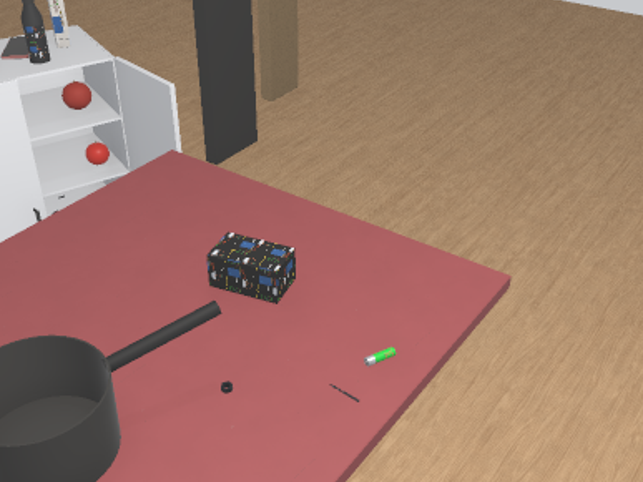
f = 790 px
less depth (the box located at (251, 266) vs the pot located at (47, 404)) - the pot
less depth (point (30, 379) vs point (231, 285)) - point (30, 379)
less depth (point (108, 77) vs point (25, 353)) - point (25, 353)
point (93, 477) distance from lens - 40.0 inches
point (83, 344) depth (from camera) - 42.5 inches
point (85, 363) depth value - 43.3 inches
